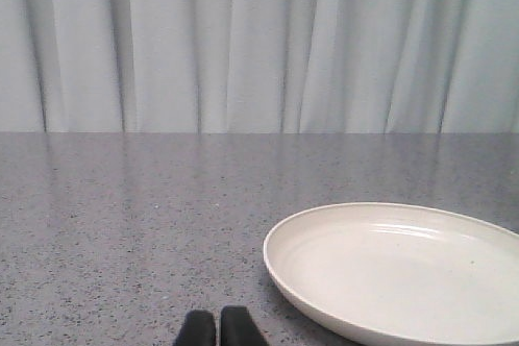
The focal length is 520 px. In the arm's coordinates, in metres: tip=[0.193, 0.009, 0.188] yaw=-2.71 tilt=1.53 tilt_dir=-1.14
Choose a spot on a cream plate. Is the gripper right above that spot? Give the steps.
Cream plate: pixel (414, 271)
Where the gripper would land: below the picture
Error right in the picture ≈ 0.148 m
Error up in the picture ≈ 0.224 m
Picture right, in the arm's axes = (cos(yaw), sin(yaw)) = (cos(-2.71), sin(-2.71)) = (-0.908, -0.418)
Picture up, in the arm's axes = (-sin(yaw), cos(yaw)) = (0.418, -0.908)
Move = error right × picture right + error up × picture up = 0.148 × (-0.908, -0.418) + 0.224 × (0.418, -0.908) = (-0.041, -0.265) m
Goal = tip + move = (0.193, 0.009) + (-0.041, -0.265) = (0.152, -0.256) m
Length of the move = √((-0.041)² + (-0.265)²) = 0.268 m
Lined up (within 0.02 m)? 0.268 ≥ 0.02, so no
